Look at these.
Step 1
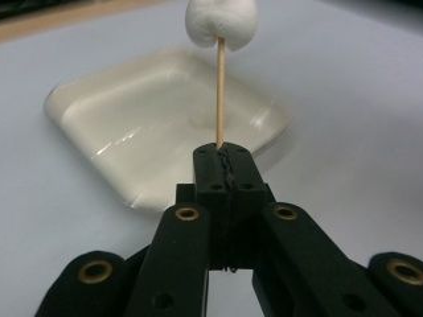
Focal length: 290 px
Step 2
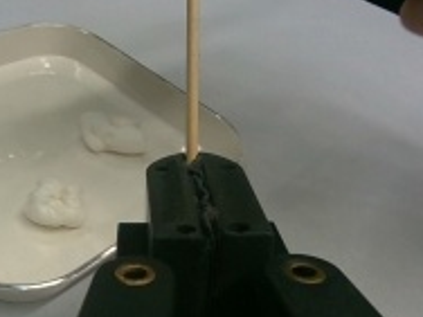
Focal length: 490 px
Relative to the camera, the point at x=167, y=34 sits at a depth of 0.353 meters.
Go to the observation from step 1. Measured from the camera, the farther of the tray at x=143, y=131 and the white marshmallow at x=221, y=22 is the tray.
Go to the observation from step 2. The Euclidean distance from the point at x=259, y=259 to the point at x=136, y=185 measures 0.154 meters.
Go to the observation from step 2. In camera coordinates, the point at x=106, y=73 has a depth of 0.277 meters.
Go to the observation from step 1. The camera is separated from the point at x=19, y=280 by 0.138 meters.
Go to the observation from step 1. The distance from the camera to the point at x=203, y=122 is 0.236 meters.
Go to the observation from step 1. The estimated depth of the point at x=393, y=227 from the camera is 0.192 meters.
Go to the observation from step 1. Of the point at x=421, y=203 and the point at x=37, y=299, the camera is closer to the point at x=37, y=299.
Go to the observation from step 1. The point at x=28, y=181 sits 0.178 meters from the camera.
